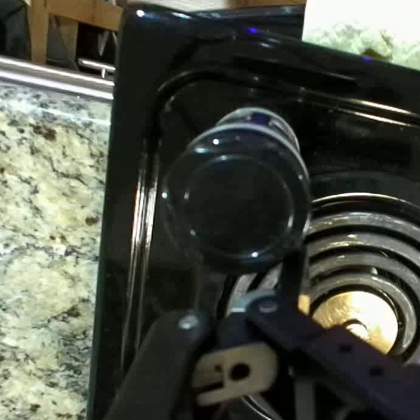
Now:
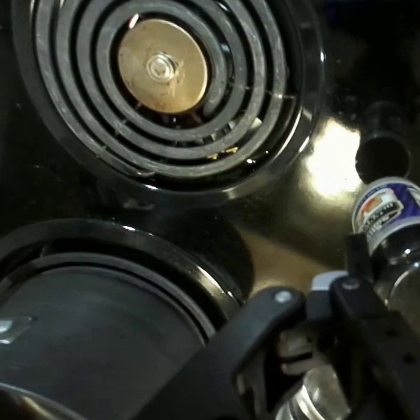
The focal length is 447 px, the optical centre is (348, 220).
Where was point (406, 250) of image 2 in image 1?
moved
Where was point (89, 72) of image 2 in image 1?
hidden
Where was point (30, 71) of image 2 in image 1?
hidden
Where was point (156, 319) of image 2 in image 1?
out of view
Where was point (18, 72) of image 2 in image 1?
hidden
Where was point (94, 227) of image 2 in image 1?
out of view
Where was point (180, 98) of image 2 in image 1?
hidden
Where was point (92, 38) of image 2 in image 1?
hidden
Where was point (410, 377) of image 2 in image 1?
on the gripper
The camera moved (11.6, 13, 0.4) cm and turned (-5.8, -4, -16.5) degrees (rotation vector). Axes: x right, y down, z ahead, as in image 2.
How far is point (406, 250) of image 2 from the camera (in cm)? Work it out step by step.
Match in image 1: it moved, so can't triangulate
Depth by eye ≈ 15.3 cm
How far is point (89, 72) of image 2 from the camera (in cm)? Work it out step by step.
Match in image 1: hidden, so can't triangulate
Depth by eye ≈ 26.6 cm
